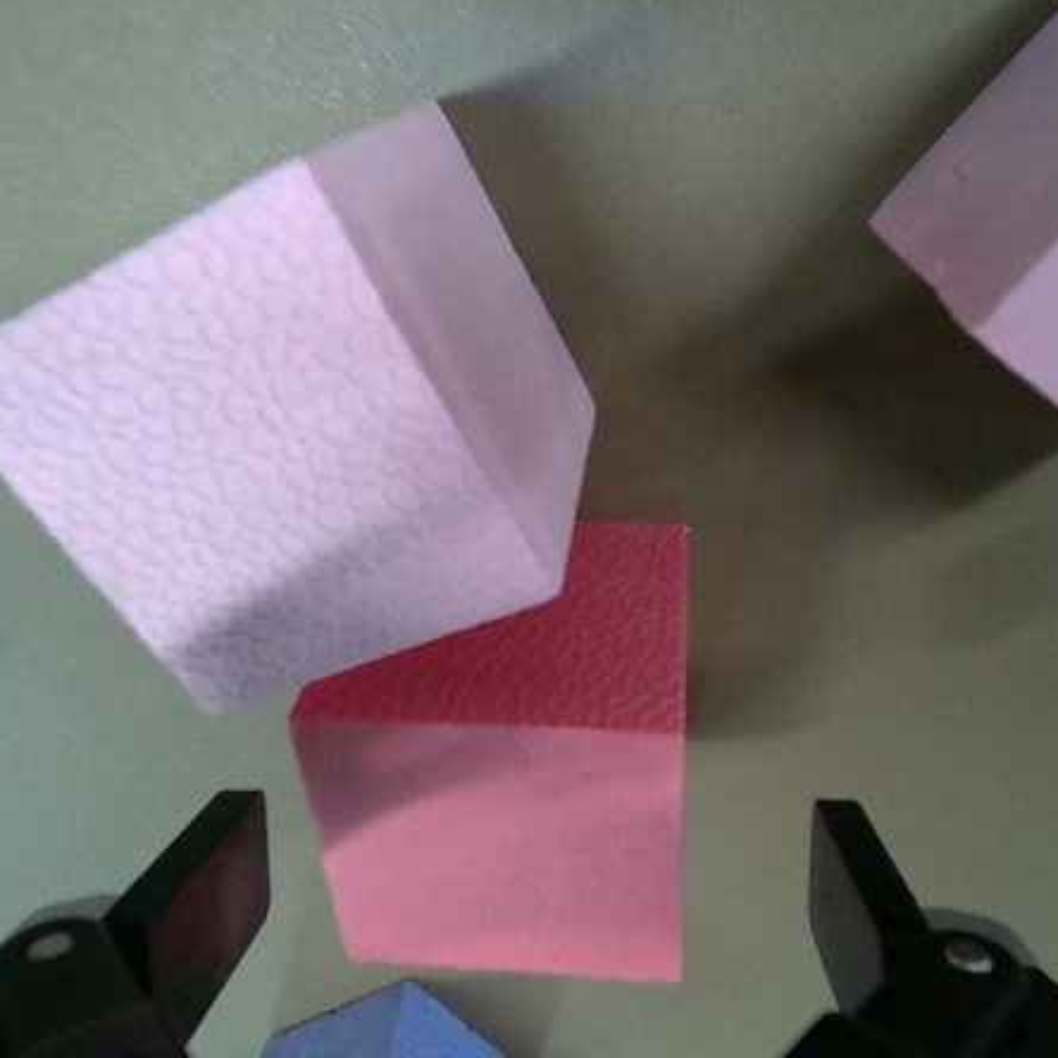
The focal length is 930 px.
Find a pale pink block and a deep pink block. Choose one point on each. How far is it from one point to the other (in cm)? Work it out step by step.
Pale pink block: at (258, 465), depth ≈ 11.2 cm
Deep pink block: at (506, 797), depth ≈ 14.2 cm
Offset across the image ≈ 5.7 cm
Depth offset = 14.2 − 11.2 = 3.0 cm
Distance = √(offset across the image² + depth offset²) = √(5.7² + 3.0²) = 6.4 cm
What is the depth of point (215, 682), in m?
0.130
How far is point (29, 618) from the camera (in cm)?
20.6
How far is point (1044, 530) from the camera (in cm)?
17.7
